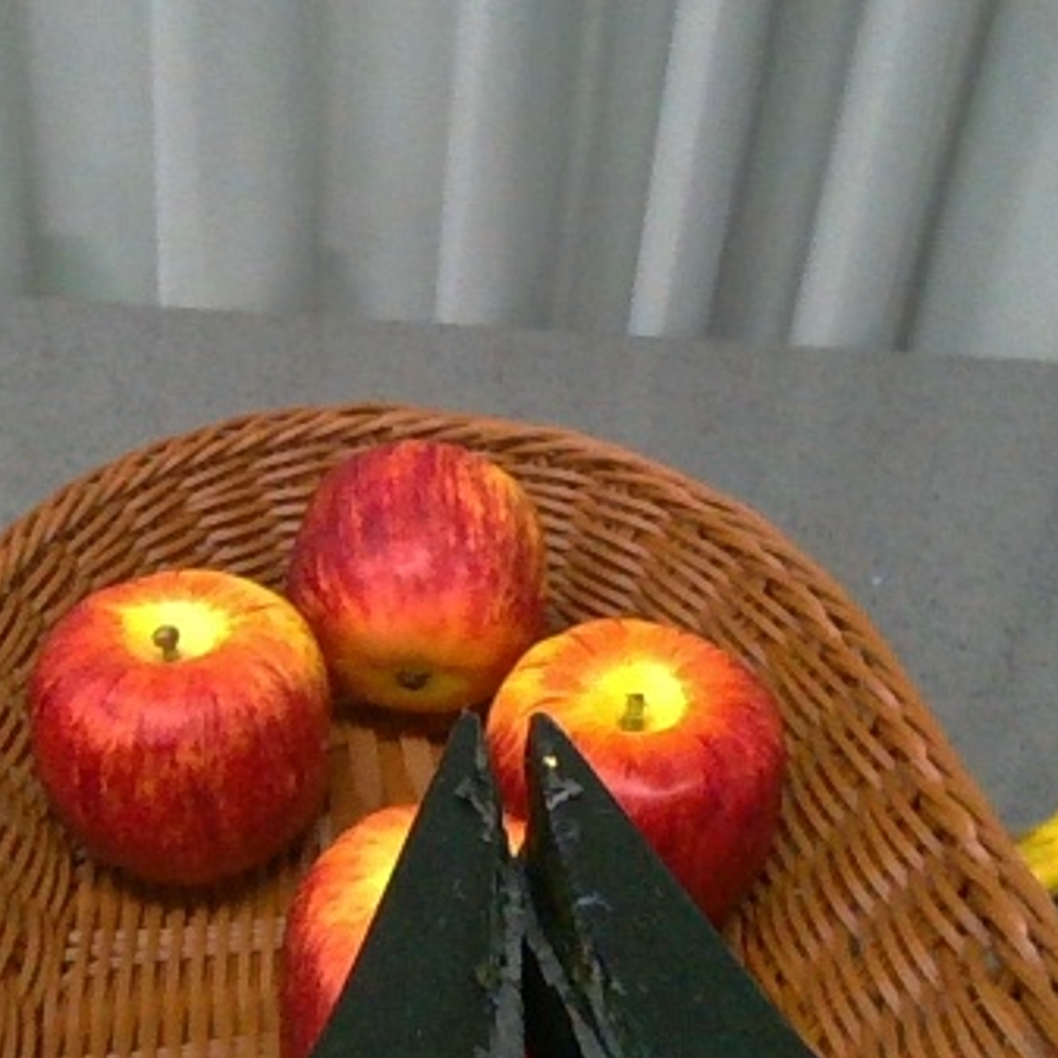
What's the depth to the apples at (183,717)?
26.9 cm
How far should the jaws open to grab the apples at (183,717)?
6.7 cm
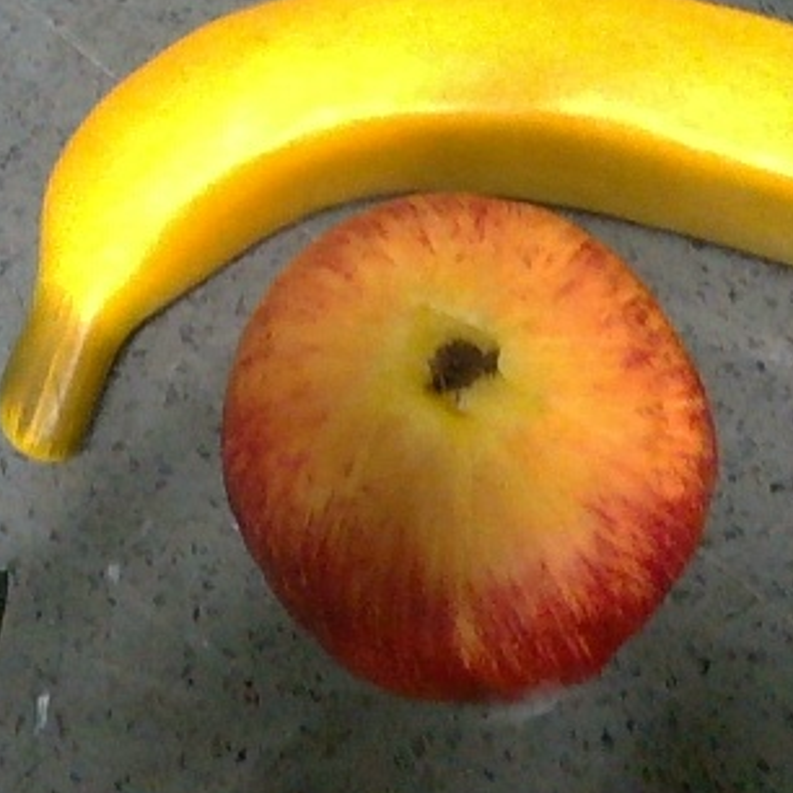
What's the depth to the banana at (519,117)?
17.6 cm
How far should the jaws open to grab the apple at (467,444)?
6.2 cm
